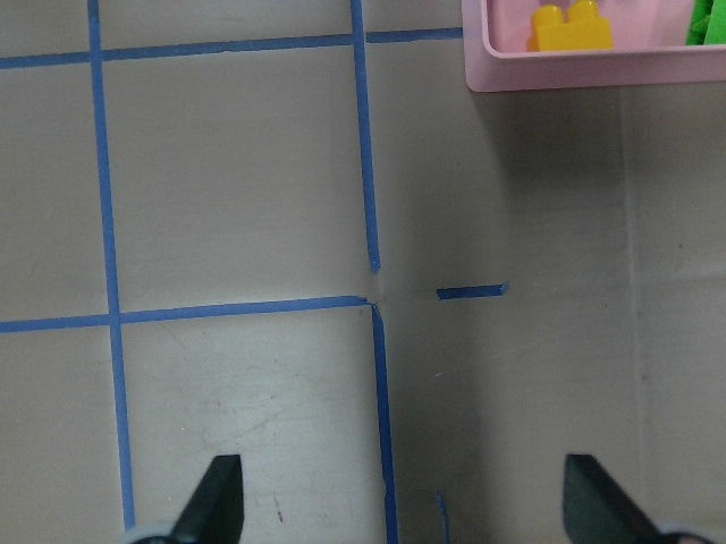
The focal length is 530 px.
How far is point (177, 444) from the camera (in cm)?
48.4
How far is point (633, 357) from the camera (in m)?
0.490
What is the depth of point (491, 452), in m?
0.488
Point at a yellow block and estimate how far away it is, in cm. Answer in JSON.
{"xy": [585, 31], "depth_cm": 46.1}
